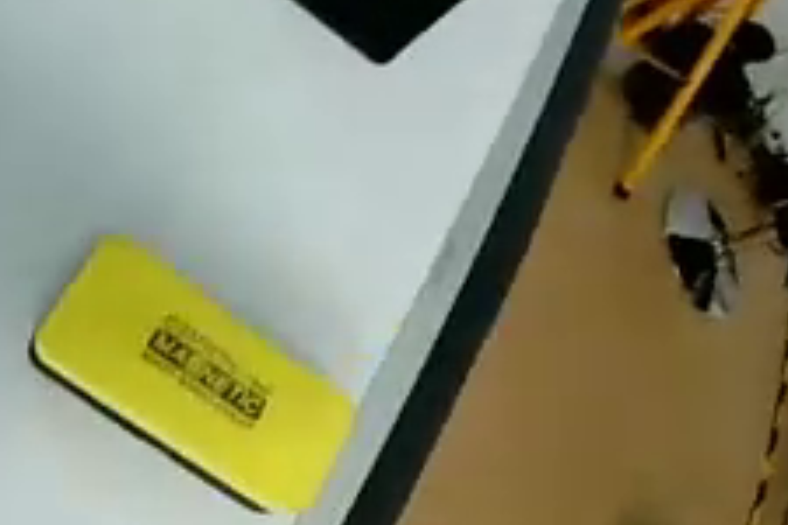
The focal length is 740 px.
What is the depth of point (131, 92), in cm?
27.7
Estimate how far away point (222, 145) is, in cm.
29.2
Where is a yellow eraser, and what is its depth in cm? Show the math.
Position in the image: (194, 379)
Edges: (65, 289), (332, 469)
Apparent span = √((332 − 65)² + (469 − 289)²) = 322 px
Real span ≈ 11.0 cm
Distance = focal length × real span ÷ apparent span = 740 × 11.0 ÷ 322 = 25.3 cm
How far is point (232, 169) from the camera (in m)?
0.292
